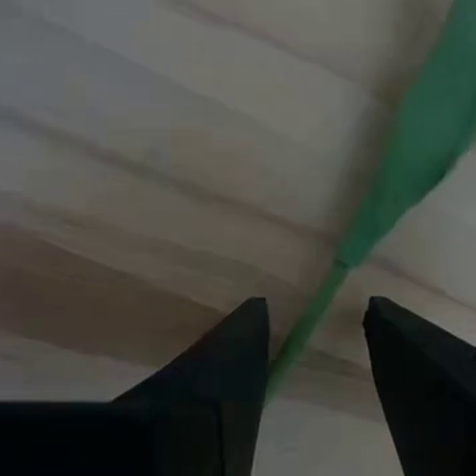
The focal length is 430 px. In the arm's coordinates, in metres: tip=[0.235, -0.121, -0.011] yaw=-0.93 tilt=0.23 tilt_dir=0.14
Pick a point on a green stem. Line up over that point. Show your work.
Green stem: pixel (362, 238)
Where the gripper would land: (321, 311)
Error right in the picture ≈ 0.010 m
Error up in the picture ≈ 0.020 m
Picture right, in the arm's axes = (cos(yaw), sin(yaw)) = (cos(-0.93), sin(-0.93)) = (0.598, -0.802)
Picture up, in the arm's axes = (-sin(yaw), cos(yaw)) = (0.802, 0.598)
Move = error right × picture right + error up × picture up = 0.010 × (0.598, -0.802) + 0.020 × (0.802, 0.598) = (0.022, 0.004) m
Goal = tip + move = (0.235, -0.121) + (0.022, 0.004) = (0.257, -0.117) m
Distance to move = √(0.022² + 0.004²) = 0.022 m
Lined up before moving (within 0.02 m)? 0.022 ≥ 0.02, so no
